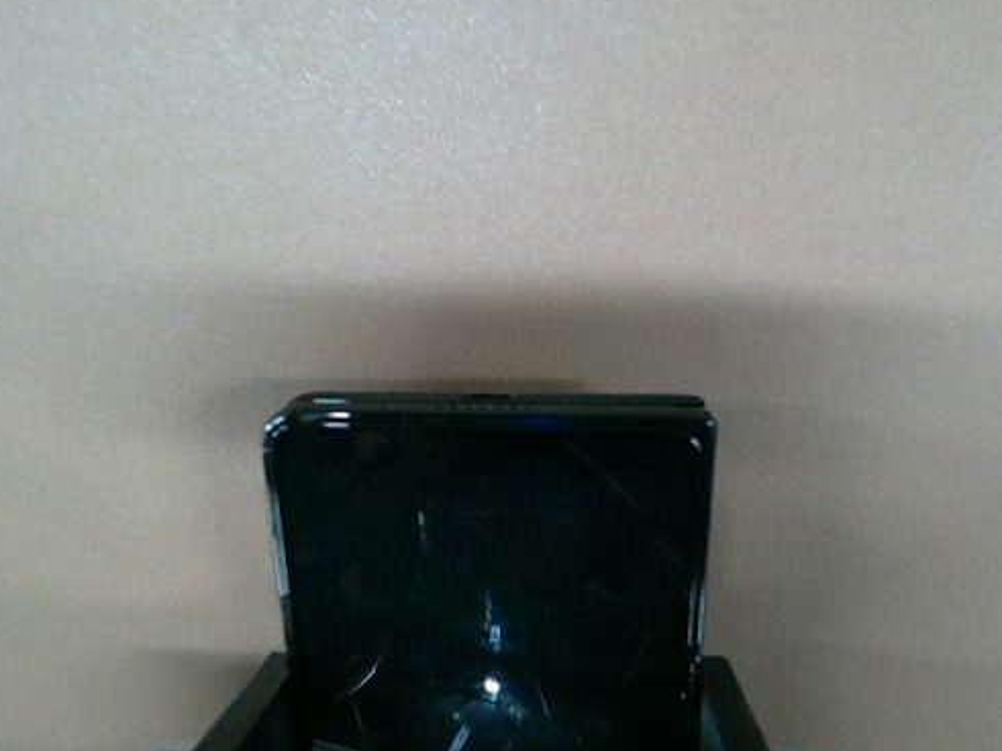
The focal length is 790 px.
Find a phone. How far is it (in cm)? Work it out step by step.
Location: (488, 556)
Opposite edges: (286, 630), (700, 630)
Apparent size = 700 - 286 = 414 px
Physical size: about 6.9 cm
Depth = focal length * physical size / apparent size = 790 * 6.9 / 414 = 13.2 cm
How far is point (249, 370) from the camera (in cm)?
14.3
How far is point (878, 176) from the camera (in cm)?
14.2
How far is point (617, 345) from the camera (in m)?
0.146
